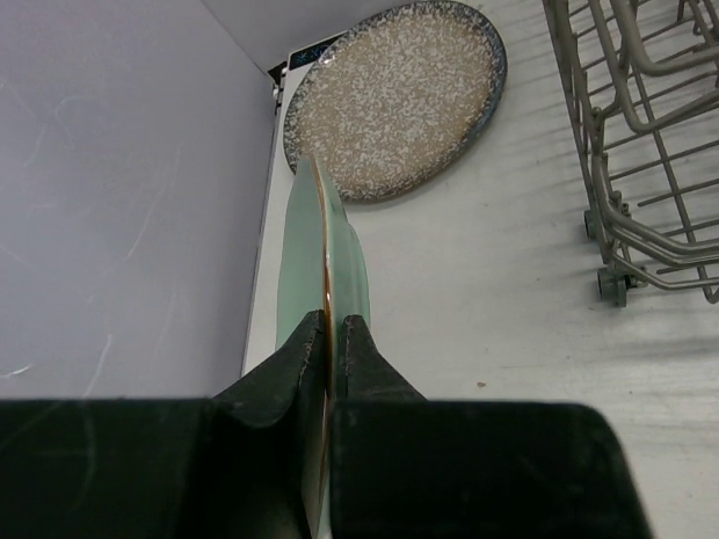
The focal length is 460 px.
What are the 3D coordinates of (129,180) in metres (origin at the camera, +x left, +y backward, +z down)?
(0.223, -0.435, -0.086)

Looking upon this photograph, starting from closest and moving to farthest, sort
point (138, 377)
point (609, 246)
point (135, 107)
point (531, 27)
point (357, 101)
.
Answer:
point (609, 246), point (138, 377), point (135, 107), point (531, 27), point (357, 101)

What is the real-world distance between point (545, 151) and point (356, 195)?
0.191 metres

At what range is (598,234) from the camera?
0.300 m

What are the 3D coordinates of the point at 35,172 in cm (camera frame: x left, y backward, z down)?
(25.9, -35.6, -7.8)

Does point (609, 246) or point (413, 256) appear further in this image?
point (413, 256)

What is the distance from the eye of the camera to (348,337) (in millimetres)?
117

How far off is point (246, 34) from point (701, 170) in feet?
1.869

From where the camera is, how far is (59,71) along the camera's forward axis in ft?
1.277

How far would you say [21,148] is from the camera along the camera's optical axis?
350 mm

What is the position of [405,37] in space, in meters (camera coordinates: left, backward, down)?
(-0.056, -0.561, -0.286)

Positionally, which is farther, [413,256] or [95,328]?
[413,256]

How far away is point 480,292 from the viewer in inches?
16.00

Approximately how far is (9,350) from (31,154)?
0.154m

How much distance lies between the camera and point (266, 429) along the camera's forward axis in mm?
50

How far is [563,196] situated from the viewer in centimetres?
40.6

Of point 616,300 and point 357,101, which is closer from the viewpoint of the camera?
point 616,300

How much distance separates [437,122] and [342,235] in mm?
369

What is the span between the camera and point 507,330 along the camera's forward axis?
1.260 ft

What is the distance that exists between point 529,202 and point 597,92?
0.113m

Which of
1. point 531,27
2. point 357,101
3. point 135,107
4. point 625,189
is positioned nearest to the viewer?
point 625,189

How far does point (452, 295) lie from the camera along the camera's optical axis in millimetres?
418

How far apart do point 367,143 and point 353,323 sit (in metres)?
0.426
